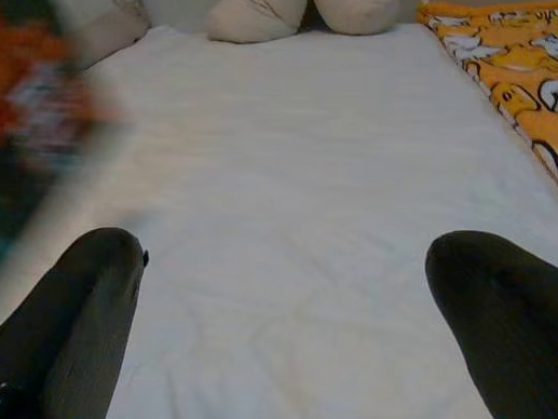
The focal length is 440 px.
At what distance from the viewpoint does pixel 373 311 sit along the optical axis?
1.078 feet

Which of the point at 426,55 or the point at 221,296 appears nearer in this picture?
the point at 221,296

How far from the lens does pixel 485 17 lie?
1.092 meters

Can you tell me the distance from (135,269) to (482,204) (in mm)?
417

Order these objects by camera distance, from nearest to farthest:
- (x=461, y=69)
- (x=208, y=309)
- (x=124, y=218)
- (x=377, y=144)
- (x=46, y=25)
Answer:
(x=46, y=25)
(x=208, y=309)
(x=124, y=218)
(x=377, y=144)
(x=461, y=69)

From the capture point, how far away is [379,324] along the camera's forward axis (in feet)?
1.047

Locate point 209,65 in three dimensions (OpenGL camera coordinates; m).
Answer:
(-0.145, 0.300, -0.904)

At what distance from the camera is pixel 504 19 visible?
1056 millimetres

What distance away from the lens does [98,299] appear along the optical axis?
0.074m

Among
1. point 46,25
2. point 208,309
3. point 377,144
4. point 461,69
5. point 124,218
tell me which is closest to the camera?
point 46,25

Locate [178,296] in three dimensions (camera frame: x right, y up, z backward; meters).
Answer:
(-0.081, -0.070, -0.346)

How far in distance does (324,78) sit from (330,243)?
0.487 meters

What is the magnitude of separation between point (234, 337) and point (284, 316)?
0.040 meters

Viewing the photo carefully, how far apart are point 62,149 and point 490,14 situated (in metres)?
1.162

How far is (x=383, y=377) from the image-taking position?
0.284 meters

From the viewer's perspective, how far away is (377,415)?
263 mm

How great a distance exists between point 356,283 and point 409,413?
0.361 ft

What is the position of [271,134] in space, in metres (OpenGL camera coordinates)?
(-0.011, 0.102, -0.601)

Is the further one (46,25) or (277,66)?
(277,66)

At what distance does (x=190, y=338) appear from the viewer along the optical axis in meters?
0.311

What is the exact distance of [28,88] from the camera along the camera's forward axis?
25.9cm

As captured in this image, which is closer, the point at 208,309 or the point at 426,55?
the point at 208,309

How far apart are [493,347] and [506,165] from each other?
0.480 meters
